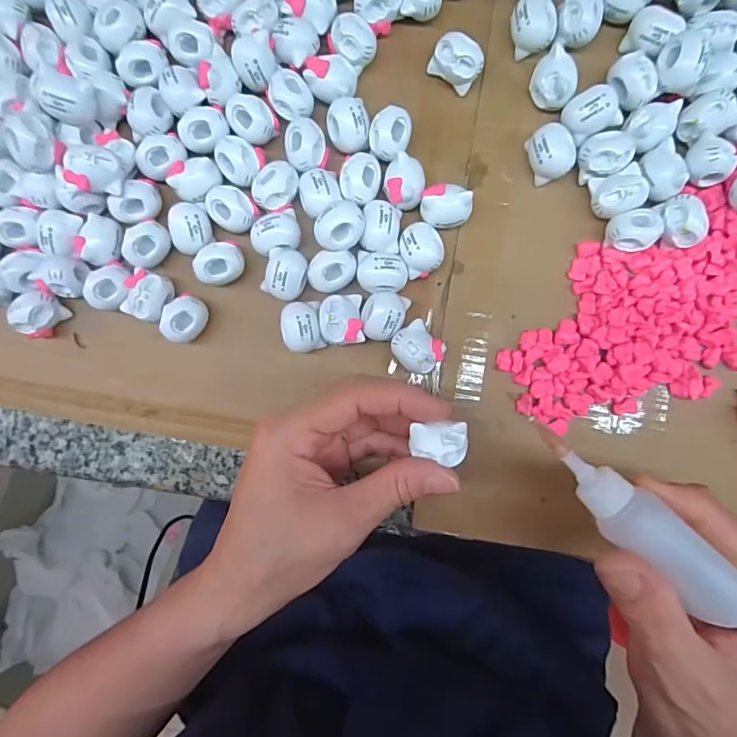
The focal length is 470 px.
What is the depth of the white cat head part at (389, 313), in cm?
24.4
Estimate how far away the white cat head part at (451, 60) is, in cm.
24.2
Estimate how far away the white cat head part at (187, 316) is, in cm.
24.6
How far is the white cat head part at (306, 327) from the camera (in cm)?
24.4
